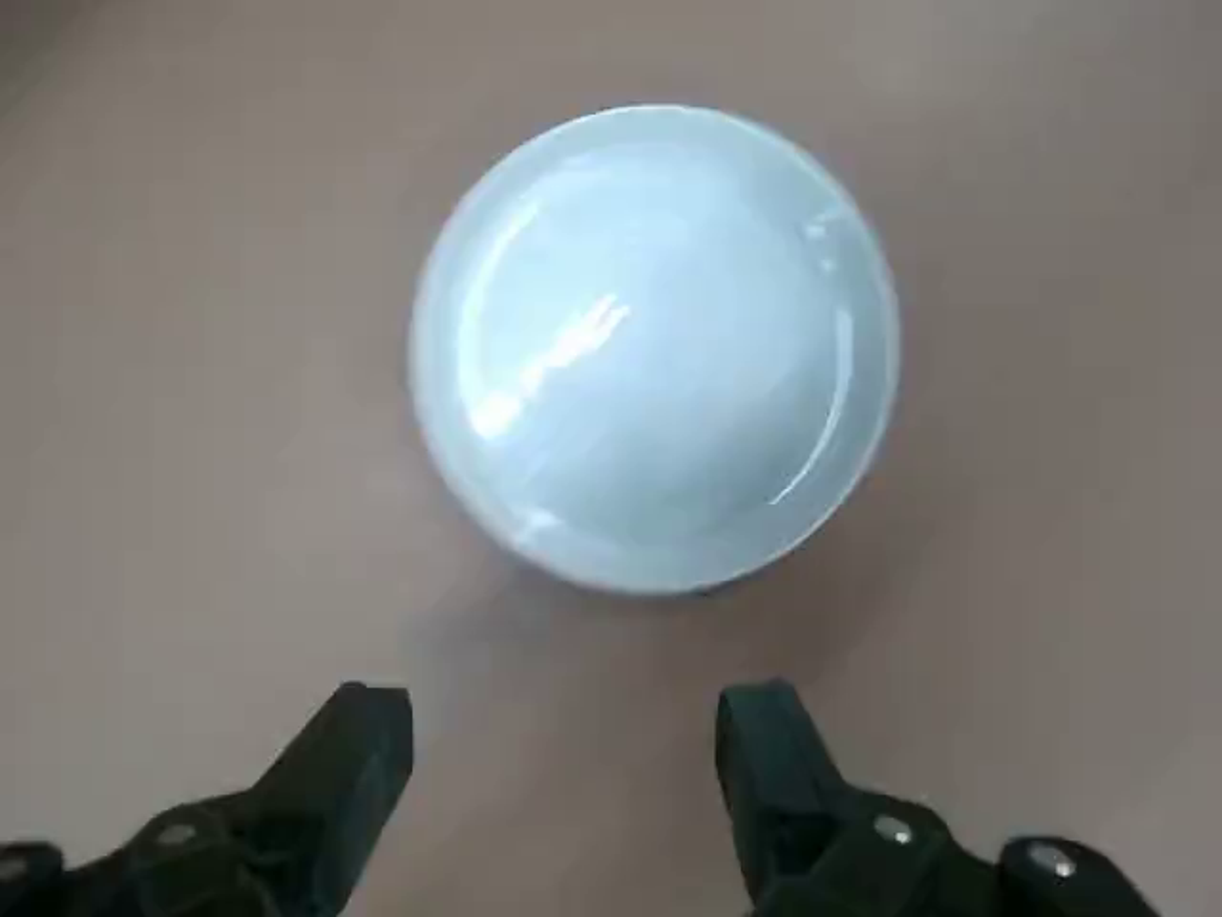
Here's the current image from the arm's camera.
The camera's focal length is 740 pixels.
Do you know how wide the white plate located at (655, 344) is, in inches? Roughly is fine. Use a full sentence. The estimated width of the white plate located at (655, 344) is 8 in.
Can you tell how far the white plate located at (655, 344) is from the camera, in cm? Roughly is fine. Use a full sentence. The white plate located at (655, 344) appears at a camera distance of 30 cm.
